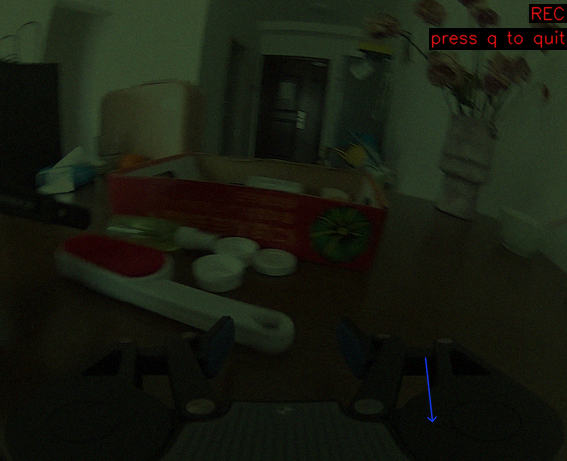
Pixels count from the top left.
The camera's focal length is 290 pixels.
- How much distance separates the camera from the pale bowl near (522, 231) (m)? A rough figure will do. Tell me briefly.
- Looks like 0.39 m.
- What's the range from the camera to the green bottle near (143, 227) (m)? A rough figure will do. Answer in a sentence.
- I'd estimate 0.27 m.
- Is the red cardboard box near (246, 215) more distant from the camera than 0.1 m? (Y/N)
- Y.
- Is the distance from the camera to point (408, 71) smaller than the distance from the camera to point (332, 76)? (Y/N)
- Y.
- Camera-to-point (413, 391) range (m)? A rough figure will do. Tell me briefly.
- Roughly 0.14 m from the viewpoint.
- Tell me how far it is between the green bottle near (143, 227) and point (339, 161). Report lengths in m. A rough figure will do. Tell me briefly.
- approx 3.07 m
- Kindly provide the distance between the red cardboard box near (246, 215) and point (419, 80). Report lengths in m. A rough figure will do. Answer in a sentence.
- It's about 2.05 m.
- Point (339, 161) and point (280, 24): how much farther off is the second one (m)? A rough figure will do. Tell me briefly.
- 0.76 m farther.
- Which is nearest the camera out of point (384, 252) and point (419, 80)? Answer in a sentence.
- That would be point (384, 252).
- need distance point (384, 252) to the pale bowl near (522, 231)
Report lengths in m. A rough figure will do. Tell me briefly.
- Roughly 0.31 m.
